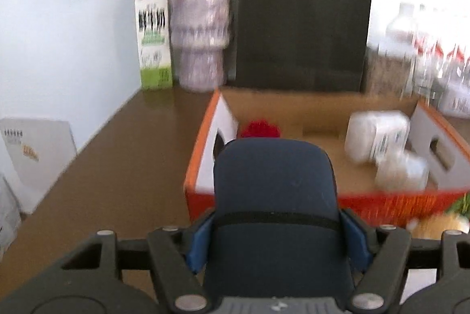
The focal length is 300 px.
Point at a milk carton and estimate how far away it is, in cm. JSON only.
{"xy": [154, 43], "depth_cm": 57.6}
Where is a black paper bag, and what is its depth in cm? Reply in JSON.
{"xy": [307, 14], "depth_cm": 53.7}
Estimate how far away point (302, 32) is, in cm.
55.3
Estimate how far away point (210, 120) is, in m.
0.36
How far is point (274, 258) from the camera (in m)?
0.11
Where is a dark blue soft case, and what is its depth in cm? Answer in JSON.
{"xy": [275, 184], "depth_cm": 14.0}
